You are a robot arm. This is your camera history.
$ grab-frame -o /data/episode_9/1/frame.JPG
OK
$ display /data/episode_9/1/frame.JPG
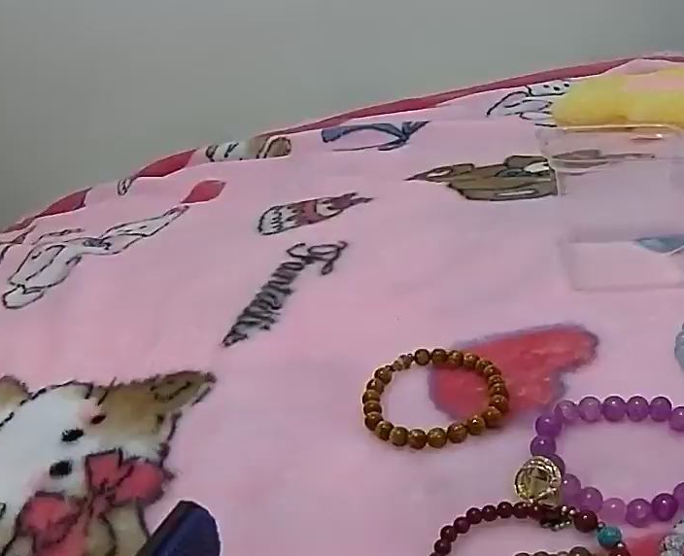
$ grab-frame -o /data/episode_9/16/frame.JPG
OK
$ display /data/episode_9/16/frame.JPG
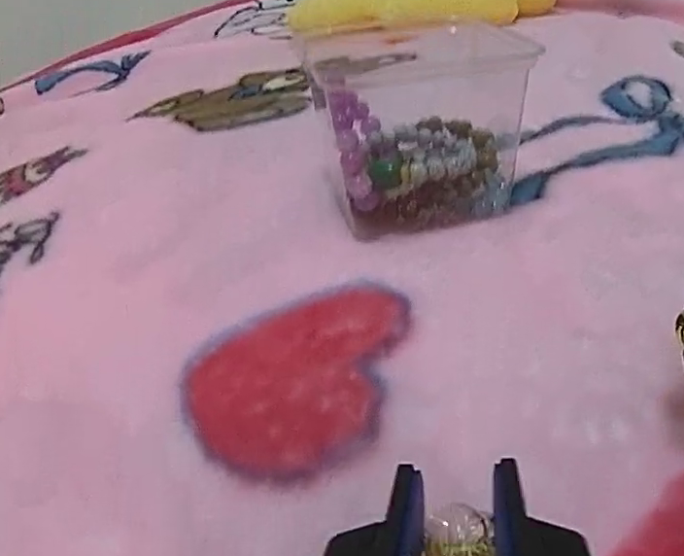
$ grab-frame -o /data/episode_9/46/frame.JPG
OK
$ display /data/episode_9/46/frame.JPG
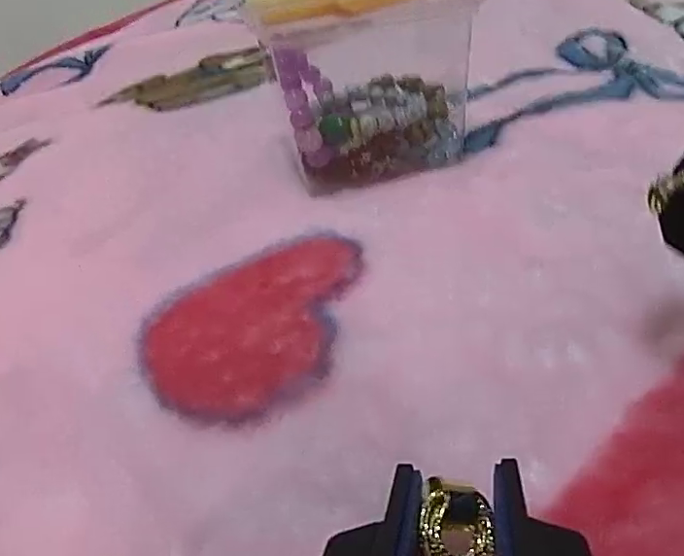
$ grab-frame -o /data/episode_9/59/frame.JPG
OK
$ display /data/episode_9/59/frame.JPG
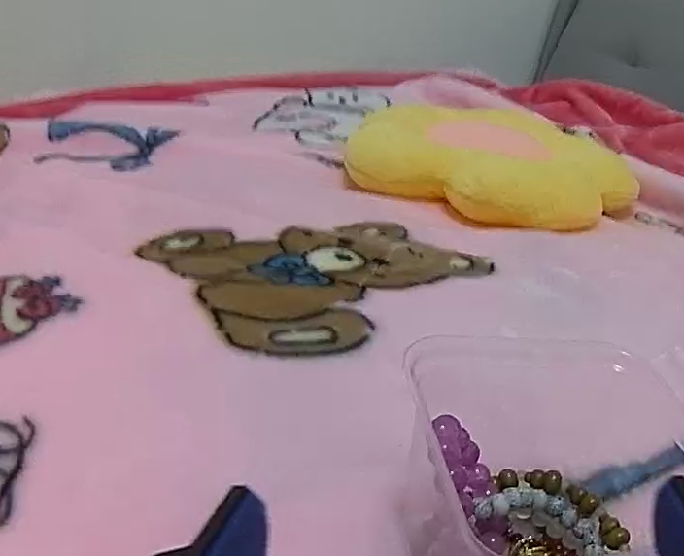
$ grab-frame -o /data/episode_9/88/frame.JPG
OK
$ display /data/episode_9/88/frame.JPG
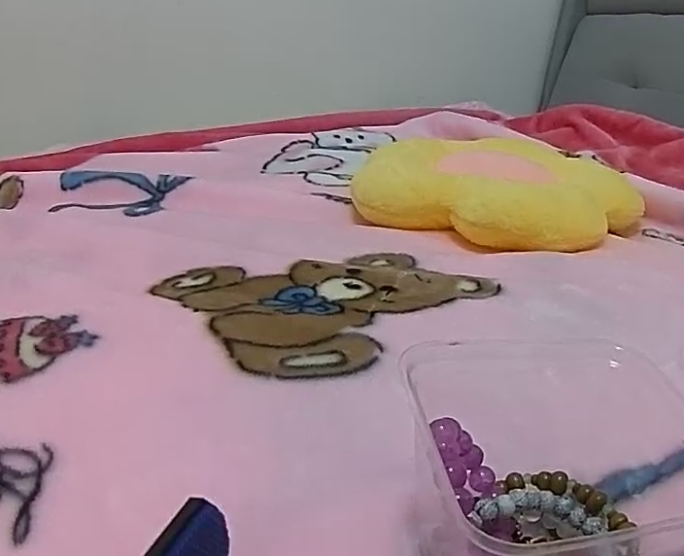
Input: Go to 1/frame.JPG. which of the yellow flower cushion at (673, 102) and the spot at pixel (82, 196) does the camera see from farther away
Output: For the yellow flower cushion at (673, 102) versus the spot at pixel (82, 196), the deeper object is the spot at pixel (82, 196).
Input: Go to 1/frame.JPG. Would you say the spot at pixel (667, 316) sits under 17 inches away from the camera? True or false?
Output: true
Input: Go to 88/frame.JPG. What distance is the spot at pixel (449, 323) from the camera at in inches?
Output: The distance between the lens and the spot at pixel (449, 323) is 14.8 inches.
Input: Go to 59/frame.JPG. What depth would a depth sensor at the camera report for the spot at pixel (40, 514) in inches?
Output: By my estimate, the spot at pixel (40, 514) is 7.9 inches from the camera.
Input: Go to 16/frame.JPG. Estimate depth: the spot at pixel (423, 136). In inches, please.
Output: Measured from the camera, the spot at pixel (423, 136) is 9.1 inches away.
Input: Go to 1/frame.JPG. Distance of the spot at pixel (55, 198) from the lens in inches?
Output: The z-distance from the camera to the spot at pixel (55, 198) is 58.5 inches.
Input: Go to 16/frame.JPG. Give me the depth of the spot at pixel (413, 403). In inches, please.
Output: The camera sees the spot at pixel (413, 403) at a depth of 6.5 inches.
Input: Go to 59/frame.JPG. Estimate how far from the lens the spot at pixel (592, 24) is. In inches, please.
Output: The z-distance from the camera to the spot at pixel (592, 24) is 50.7 inches.
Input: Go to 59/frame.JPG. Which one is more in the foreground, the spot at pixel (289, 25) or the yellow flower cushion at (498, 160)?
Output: In the comparison between the spot at pixel (289, 25) and the yellow flower cushion at (498, 160), the closer to the camera is the yellow flower cushion at (498, 160).
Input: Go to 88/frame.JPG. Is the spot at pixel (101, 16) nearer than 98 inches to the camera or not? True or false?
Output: true
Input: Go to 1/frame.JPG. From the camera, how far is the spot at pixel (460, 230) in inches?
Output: The distance from the camera to the spot at pixel (460, 230) is 17.1 inches.
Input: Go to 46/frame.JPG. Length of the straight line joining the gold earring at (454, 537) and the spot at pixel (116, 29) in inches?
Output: distance from the gold earring at (454, 537) to the spot at pixel (116, 29) is roughly 42.3 inches
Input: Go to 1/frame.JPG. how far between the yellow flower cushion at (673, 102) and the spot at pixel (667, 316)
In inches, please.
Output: Between the yellow flower cushion at (673, 102) and the spot at pixel (667, 316), the distance is 17.5 inches.
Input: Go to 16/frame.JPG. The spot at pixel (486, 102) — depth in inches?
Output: Seen from the camera, the spot at pixel (486, 102) lies at a depth of 8.9 inches.
